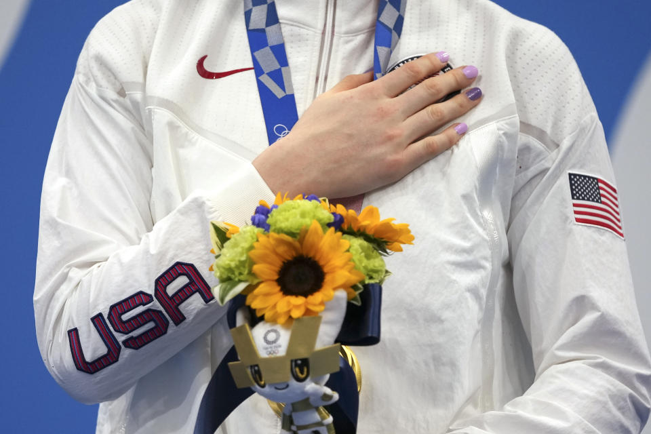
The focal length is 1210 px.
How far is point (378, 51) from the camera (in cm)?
130.0
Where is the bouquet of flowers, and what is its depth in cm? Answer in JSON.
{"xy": [302, 256], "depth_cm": 95.6}
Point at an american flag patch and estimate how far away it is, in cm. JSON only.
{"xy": [595, 203], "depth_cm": 125.6}
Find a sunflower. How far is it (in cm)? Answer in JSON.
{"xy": [300, 272], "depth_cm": 95.2}
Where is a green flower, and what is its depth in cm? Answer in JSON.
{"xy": [298, 217], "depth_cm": 96.2}
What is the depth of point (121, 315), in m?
1.137
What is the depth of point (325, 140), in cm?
121.3
